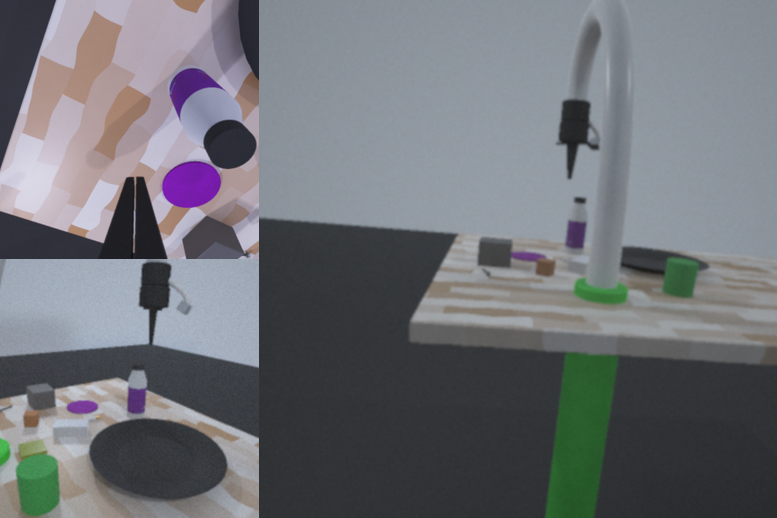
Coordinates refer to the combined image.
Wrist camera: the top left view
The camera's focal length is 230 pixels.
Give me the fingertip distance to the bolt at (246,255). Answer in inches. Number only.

16

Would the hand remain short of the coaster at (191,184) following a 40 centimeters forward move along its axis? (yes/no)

no

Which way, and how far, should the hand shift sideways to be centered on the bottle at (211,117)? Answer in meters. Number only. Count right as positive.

0.05

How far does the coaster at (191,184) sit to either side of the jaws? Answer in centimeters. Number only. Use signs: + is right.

8

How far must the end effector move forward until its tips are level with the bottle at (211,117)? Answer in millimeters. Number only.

62

